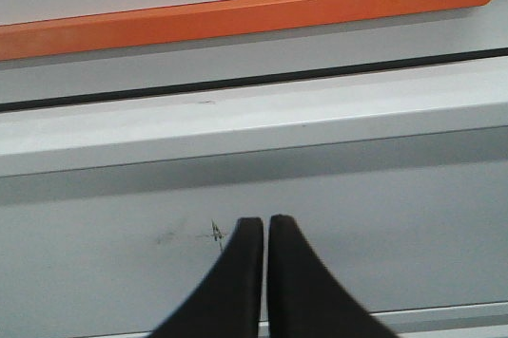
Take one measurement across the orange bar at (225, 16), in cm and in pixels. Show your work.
Real span ≈ 2.7 cm
Endpoints: (224, 0), (228, 35)
Apparent span = √((228 − 224)² + (35 − 0)²) = 35 px
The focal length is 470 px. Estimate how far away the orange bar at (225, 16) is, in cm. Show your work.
Distance from the camera = focal length × real span ÷ apparent span = 470 × 2.7 ÷ 35 = 36.3 cm
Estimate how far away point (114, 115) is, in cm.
36.5
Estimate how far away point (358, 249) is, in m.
0.394
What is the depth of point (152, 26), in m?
0.348
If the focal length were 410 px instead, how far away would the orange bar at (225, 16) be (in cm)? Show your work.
Distance from the camera = focal length × real span ÷ apparent span = 410 × 2.7 ÷ 35 = 31.6 cm
